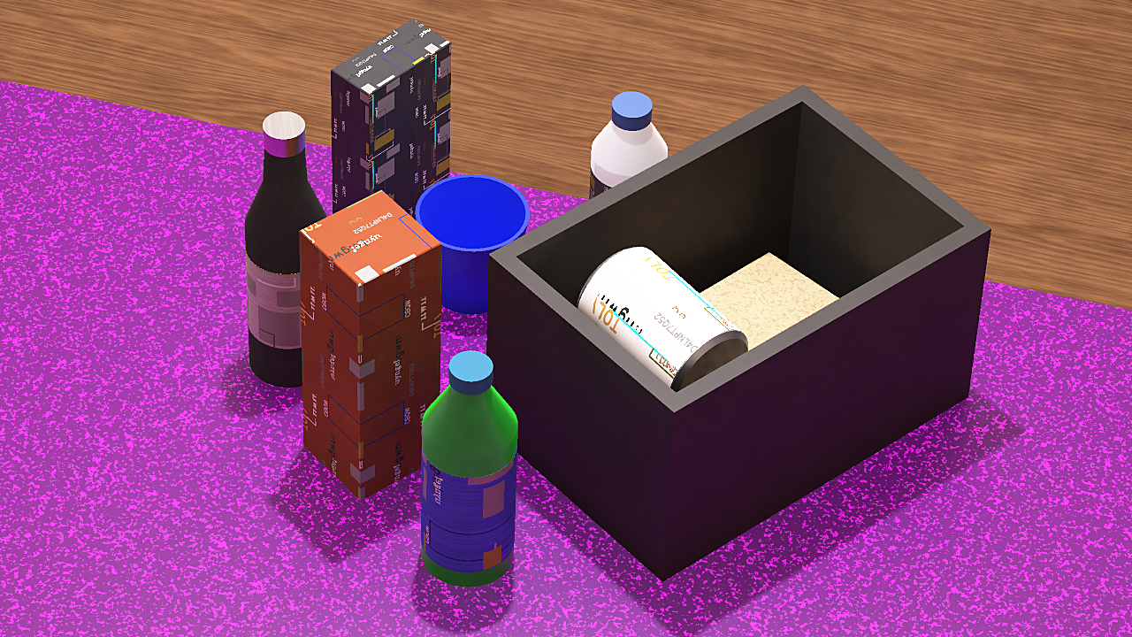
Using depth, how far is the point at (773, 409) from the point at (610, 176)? Approx. 0.28 m.
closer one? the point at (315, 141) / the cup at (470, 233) The cup at (470, 233).
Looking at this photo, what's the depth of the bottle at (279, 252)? Approx. 2.93 m.
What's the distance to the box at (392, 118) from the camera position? Approx. 3.04 m.
